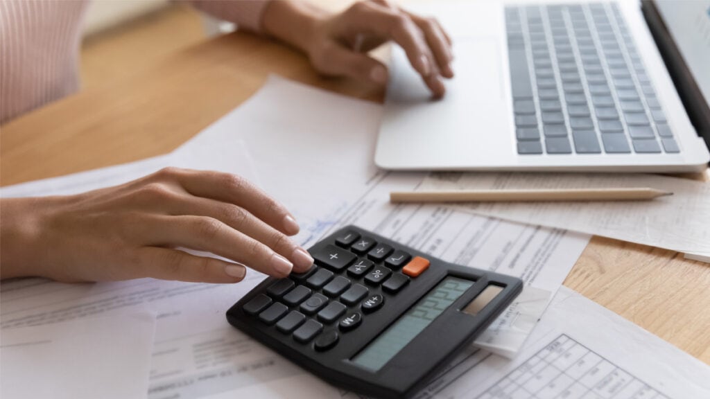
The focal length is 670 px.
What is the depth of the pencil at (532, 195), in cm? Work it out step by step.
Edges: (389, 197), (672, 193)
True size across the line of sight ≈ 26.0 cm
Size in the image = sqrt((672 - 389)^2 + (197 - 193)^2) = 283 px
Depth = focal length * true size / size in the image = 670 * 26.0 / 283 = 61.6 cm
